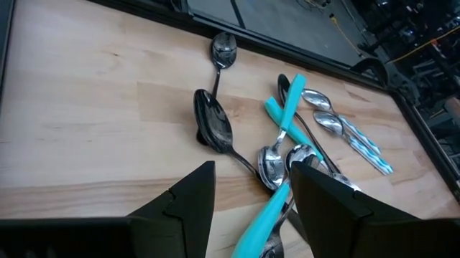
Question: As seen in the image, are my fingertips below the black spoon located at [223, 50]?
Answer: yes

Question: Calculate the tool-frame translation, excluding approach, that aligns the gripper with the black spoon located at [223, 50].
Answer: 0.9 inches to the left, 2.0 inches up

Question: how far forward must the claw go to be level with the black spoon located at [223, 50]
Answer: roughly 8.3 inches

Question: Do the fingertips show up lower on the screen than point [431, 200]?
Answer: no

